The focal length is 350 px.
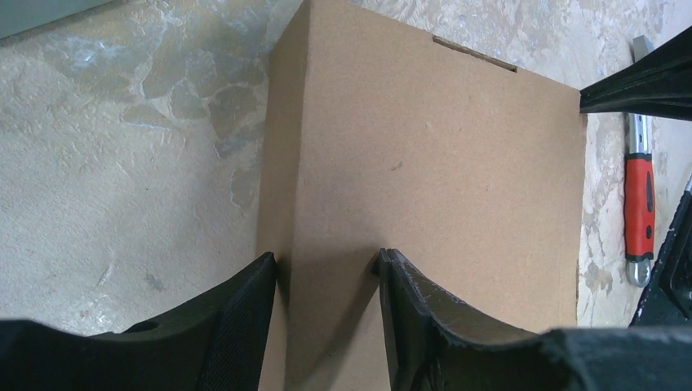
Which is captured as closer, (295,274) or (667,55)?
(295,274)

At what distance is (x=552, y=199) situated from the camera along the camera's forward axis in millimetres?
203

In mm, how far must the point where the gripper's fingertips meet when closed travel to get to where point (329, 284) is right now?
17

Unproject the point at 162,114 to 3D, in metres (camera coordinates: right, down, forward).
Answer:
(-0.090, -0.040, 0.166)

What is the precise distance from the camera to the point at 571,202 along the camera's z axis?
0.697ft

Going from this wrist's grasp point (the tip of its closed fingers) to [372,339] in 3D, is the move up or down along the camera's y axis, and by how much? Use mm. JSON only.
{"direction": "down", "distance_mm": 33}

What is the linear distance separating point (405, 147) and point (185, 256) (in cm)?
11.6

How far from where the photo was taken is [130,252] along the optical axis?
0.520 ft

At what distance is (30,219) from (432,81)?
0.182 meters

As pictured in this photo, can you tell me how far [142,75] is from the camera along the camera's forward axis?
16.3 cm

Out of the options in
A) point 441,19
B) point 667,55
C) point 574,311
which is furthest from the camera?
point 441,19

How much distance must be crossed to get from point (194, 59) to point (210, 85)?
0.56 inches

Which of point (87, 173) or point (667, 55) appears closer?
point (87, 173)

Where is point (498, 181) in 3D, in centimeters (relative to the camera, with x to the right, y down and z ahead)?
(7.6, -0.9, 18.0)

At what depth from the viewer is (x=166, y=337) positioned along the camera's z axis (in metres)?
0.061

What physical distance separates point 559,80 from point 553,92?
0.132m

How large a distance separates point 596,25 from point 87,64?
418mm

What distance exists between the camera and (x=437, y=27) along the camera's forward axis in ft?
0.809

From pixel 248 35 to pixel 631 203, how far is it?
15.14 inches

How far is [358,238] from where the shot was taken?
14.0 centimetres

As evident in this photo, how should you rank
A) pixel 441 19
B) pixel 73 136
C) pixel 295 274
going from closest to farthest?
pixel 295 274 < pixel 73 136 < pixel 441 19

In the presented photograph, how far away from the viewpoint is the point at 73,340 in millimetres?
39

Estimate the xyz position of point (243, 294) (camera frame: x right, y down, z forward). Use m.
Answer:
(-0.030, 0.026, 0.096)

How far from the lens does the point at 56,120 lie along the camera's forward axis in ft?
0.484

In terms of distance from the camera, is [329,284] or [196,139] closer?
[329,284]

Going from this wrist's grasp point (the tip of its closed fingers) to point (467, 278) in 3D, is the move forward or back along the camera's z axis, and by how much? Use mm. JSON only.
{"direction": "forward", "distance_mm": 21}

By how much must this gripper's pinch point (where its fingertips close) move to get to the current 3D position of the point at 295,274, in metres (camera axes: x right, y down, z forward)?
(-0.012, 0.003, -0.020)
